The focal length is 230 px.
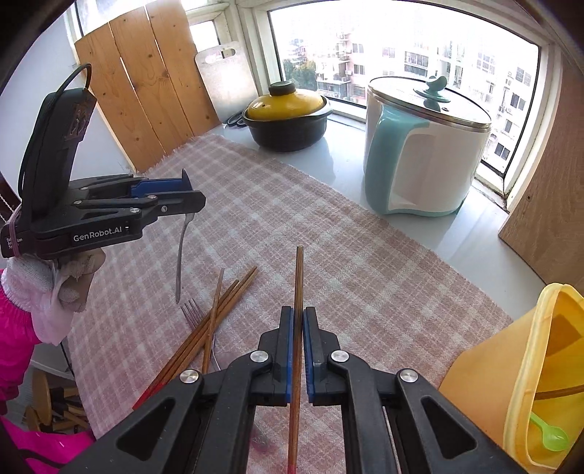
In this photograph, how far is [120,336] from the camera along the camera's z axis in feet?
0.752

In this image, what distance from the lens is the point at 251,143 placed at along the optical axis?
429mm

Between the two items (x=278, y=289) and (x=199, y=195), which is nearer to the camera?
(x=199, y=195)

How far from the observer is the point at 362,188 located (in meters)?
0.310

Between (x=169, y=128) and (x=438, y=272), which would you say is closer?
(x=438, y=272)

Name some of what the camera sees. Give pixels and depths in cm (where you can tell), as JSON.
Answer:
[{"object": "fork", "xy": [193, 314], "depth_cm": 23.8}, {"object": "single chopstick", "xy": [298, 292]}, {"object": "checked cloth", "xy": [329, 255], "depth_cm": 25.5}, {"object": "yellow holder", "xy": [526, 365]}]

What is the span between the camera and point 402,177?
0.712 feet

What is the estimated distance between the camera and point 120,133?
359 mm

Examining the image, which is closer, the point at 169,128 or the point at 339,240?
the point at 339,240

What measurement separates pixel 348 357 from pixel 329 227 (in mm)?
212

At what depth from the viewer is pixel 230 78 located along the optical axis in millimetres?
453

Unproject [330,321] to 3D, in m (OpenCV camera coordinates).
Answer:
(0.036, 0.067, 0.214)

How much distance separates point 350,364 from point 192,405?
0.186 feet

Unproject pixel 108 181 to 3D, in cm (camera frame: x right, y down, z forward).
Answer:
(-16.7, -6.4, 14.2)

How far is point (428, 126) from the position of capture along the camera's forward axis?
0.521 ft

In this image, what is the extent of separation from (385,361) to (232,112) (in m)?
0.659

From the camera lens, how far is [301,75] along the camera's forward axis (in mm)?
479

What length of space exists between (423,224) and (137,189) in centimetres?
33.0
